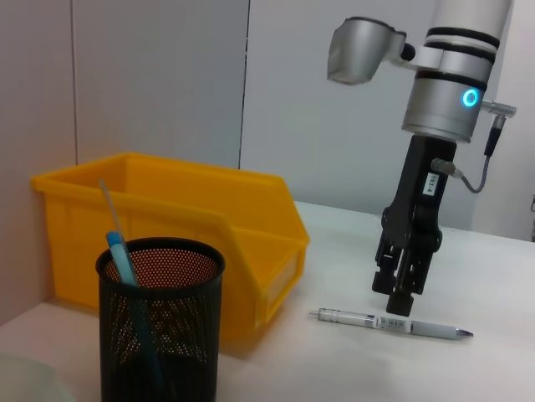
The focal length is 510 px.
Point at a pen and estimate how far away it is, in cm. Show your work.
Location: (393, 322)
Endpoints: (308, 313), (472, 336)
Span in pixels = √((472 − 308)² + (336 − 313)²) = 166 px
True span ≈ 14.9 cm
Depth = focal length × true span ÷ span in pixels = 510 × 14.9 ÷ 166 = 45.8 cm
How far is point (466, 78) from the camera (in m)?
0.37
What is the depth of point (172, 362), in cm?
31.8
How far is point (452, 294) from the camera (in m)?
0.56
